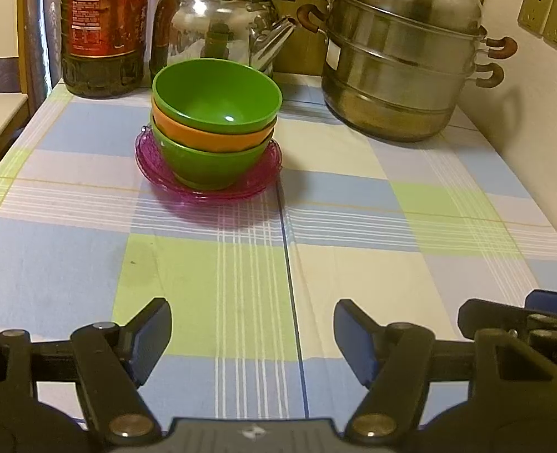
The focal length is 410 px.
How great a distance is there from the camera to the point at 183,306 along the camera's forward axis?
0.374 m

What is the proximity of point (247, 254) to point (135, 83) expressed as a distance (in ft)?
1.355

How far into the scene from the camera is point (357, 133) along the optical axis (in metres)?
0.662

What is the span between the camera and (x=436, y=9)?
0.501m

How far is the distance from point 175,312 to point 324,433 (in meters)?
0.328

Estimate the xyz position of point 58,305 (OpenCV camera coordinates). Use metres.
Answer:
(-0.205, 0.076, 0.343)

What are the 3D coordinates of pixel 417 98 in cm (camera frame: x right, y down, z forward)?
(21.7, -19.5, 59.5)

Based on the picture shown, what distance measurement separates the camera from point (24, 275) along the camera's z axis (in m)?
0.356

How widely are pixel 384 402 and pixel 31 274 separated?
39.3 cm

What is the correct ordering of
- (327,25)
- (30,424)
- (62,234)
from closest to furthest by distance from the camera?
1. (30,424)
2. (62,234)
3. (327,25)

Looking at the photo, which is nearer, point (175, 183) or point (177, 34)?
point (175, 183)

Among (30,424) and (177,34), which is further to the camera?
(177,34)

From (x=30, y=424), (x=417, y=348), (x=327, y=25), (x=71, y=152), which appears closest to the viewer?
(x=30, y=424)

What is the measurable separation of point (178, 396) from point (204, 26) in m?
0.515

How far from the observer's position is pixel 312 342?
36.9 cm

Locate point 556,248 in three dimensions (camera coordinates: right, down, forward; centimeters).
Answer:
(41.4, 3.8, 51.5)

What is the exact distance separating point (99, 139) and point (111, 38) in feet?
0.569

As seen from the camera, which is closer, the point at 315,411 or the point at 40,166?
the point at 315,411

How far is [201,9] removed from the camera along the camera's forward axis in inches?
22.21

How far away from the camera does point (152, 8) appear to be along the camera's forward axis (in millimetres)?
628

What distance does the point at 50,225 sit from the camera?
411 mm

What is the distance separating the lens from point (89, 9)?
0.515 m

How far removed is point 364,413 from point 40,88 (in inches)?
68.09
